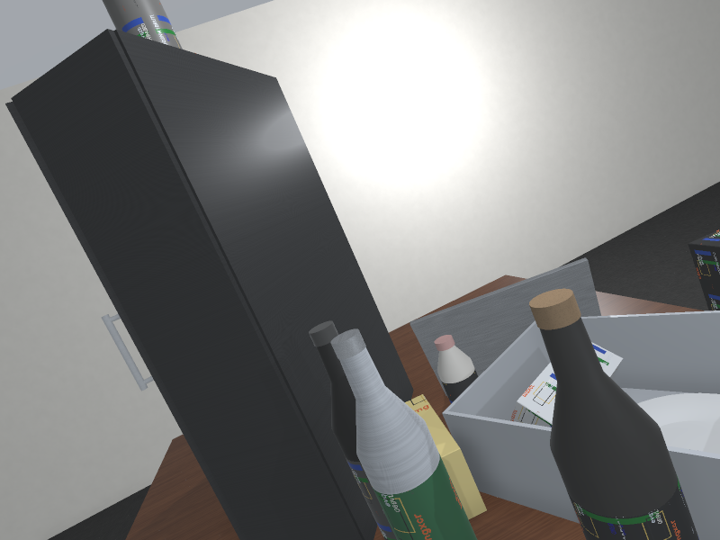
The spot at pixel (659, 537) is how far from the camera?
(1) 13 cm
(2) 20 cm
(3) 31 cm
3
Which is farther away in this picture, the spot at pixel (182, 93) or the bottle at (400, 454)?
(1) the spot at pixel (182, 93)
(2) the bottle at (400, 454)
1
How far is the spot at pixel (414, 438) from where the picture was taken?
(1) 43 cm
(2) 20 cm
1
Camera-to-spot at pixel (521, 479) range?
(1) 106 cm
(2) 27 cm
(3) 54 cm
3
